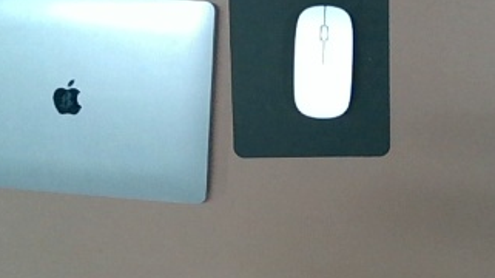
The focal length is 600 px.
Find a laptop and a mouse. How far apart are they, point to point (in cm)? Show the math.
Laptop: pixel (70, 91), depth ≈ 62.2 cm
Mouse: pixel (323, 62), depth ≈ 60.5 cm
Gap across the image ≈ 26.5 cm
Depth gap = 62.2 - 60.5 = 1.7 cm
Total distance = sqrt(gap across the image^2 + depth gap^2) = sqrt(26.5^2 + 1.7^2) = 26.6 cm
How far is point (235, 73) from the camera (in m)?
0.622
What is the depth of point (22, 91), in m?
0.624
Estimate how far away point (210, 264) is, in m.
0.646
